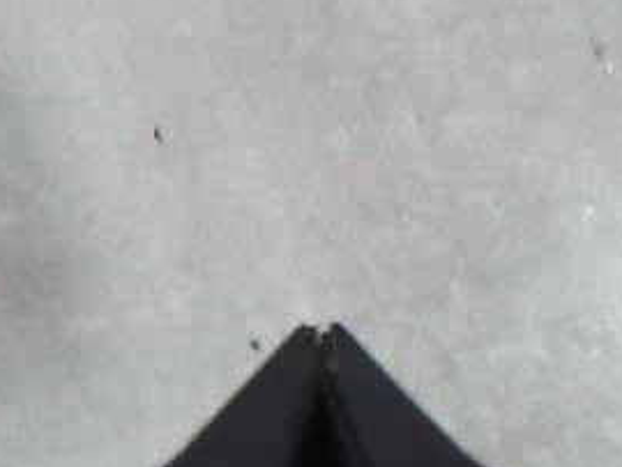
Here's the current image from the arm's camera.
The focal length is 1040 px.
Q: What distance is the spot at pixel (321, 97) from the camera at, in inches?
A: 14.0
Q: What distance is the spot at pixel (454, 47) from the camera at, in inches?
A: 15.2
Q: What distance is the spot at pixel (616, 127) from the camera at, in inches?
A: 16.0
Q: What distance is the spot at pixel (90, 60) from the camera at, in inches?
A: 12.9
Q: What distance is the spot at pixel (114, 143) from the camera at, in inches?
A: 12.7
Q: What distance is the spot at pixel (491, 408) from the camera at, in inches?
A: 13.6
